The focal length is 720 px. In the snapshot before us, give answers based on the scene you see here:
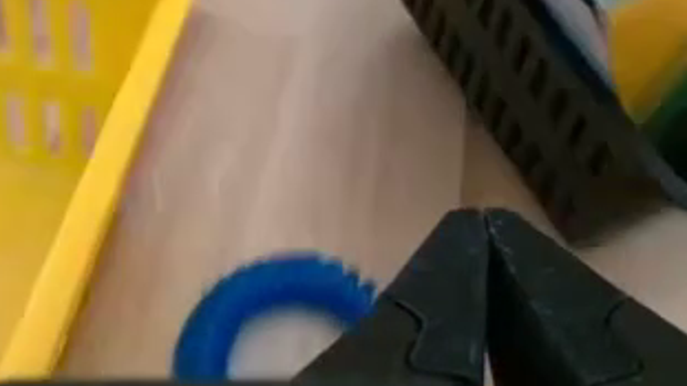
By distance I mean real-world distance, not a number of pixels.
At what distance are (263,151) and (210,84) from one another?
24 millimetres

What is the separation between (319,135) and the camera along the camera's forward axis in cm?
17.8

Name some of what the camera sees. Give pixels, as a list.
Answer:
- blue rubber band [259, 318]

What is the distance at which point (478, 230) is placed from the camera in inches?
3.78

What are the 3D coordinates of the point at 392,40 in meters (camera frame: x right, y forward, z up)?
(0.014, 0.199, 0.043)

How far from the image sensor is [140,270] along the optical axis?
0.15 metres

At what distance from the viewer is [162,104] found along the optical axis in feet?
0.58

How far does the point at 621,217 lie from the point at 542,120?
0.03 metres

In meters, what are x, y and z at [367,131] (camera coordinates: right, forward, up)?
(0.006, 0.181, 0.016)

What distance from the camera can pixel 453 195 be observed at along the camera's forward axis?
0.17m

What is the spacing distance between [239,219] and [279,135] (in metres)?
0.03

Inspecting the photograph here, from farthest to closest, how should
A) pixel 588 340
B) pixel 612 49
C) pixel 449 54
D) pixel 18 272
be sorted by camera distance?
pixel 449 54, pixel 18 272, pixel 612 49, pixel 588 340

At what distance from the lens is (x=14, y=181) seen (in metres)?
0.16

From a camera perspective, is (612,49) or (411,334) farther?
(612,49)

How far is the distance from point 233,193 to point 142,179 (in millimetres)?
20

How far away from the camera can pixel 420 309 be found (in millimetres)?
73

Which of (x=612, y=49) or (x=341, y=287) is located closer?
(x=612, y=49)

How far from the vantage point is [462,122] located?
0.612ft
